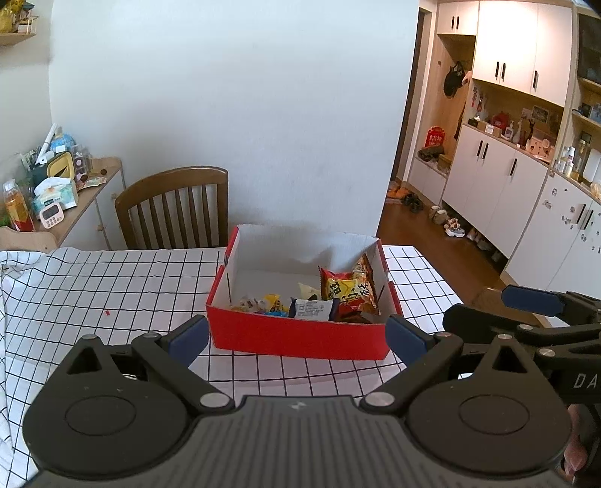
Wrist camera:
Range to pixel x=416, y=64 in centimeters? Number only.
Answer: 232.6
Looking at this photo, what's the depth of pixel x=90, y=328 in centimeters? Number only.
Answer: 39.9
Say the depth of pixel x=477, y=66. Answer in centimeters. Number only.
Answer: 161.6
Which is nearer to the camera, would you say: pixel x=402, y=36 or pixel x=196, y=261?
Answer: pixel x=196, y=261
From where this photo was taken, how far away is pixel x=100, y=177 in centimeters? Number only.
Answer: 84.3
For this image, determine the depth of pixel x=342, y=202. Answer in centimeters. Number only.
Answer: 137.1
